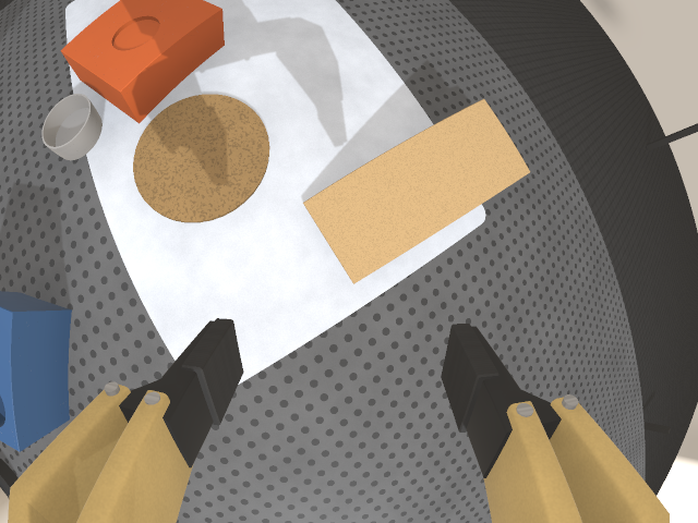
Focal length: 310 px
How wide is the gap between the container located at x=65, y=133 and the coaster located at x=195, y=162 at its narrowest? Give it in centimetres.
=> 4.1 cm.
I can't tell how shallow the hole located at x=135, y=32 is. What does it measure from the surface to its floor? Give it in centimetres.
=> 0.4 cm.
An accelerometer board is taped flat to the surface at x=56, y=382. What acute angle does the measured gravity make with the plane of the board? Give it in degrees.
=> 0°.
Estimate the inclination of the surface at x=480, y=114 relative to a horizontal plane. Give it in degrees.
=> 21°.
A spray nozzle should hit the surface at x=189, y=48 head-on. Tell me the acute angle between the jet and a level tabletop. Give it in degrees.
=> 0°.
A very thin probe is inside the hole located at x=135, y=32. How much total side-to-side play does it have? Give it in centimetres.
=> 4.0 cm.
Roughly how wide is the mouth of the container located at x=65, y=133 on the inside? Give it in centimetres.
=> 4.5 cm.
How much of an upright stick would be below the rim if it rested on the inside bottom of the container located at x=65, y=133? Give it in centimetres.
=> 1.9 cm.
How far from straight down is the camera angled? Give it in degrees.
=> 17°.
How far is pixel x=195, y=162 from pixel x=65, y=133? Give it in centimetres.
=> 12.8 cm.
